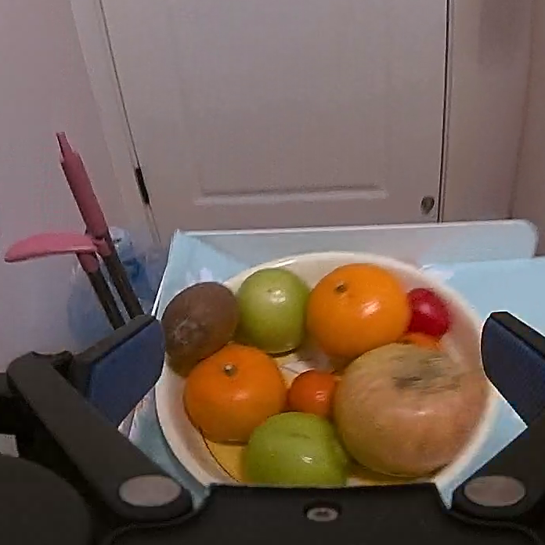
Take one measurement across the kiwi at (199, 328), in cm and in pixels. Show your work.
Physical size ≈ 3.9 cm
Endpoints: (175, 295), (217, 351)
Apparent size = √((217 - 175)² + (351 - 295)²) = 70 px
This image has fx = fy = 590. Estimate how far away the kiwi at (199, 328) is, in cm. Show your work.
Distance = focal length · physical size / apparent size = 590 · 3.9 / 70 = 32.9 cm
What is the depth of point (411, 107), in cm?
132.4
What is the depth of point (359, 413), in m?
0.26
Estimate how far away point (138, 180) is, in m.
1.44
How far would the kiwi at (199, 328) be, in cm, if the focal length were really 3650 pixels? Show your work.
Distance = focal length · physical size / apparent size = 3650 · 3.9 / 70 = 203.4 cm
